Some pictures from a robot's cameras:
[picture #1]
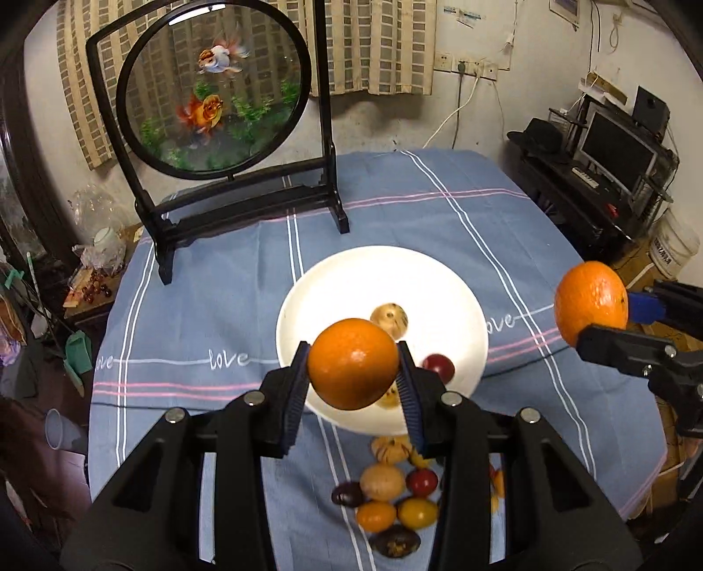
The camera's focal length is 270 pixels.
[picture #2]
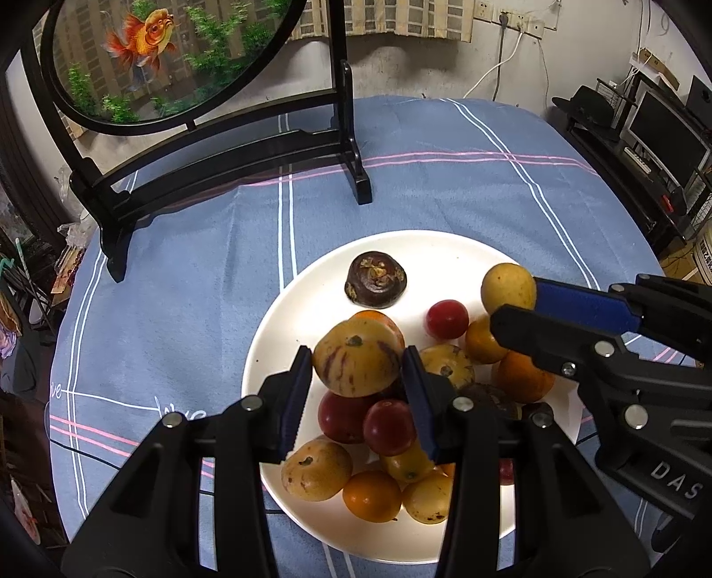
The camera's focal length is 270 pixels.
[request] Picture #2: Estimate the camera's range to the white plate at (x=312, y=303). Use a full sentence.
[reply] The white plate at (x=312, y=303) has a depth from the camera of 20.9 cm.
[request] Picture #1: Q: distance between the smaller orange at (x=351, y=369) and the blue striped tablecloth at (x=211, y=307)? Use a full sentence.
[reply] The direct distance between the smaller orange at (x=351, y=369) and the blue striped tablecloth at (x=211, y=307) works out to 34.1 cm.
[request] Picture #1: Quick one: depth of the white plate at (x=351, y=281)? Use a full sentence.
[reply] The distance from the camera to the white plate at (x=351, y=281) is 37.7 cm.
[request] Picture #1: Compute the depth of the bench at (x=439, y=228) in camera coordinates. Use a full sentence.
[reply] The camera sees the bench at (x=439, y=228) at a depth of 44.9 cm.
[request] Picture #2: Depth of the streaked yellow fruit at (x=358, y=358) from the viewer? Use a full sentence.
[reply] The range from the camera to the streaked yellow fruit at (x=358, y=358) is 11.0 cm.
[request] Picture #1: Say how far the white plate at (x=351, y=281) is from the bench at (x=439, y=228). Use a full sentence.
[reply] The bench at (x=439, y=228) lies at a distance from the white plate at (x=351, y=281) of about 19.3 cm.
